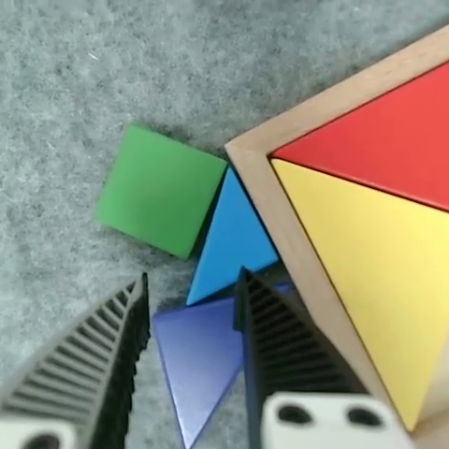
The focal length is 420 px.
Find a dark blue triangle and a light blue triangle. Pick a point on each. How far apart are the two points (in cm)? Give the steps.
Dark blue triangle: at (199, 359), depth ≈ 14.0 cm
Light blue triangle: at (232, 235), depth ≈ 14.1 cm
Gap across the image ≈ 4.3 cm
Depth gap = 14.1 − 14.0 = 0.1 cm
Straight-line distance = √(gap across the image² + depth gap²) = √(4.3² + 0.1²) = 4.3 cm
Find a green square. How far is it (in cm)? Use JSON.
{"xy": [160, 190], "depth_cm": 14.2}
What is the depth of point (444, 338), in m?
0.135
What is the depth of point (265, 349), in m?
0.095
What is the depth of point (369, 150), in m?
0.137
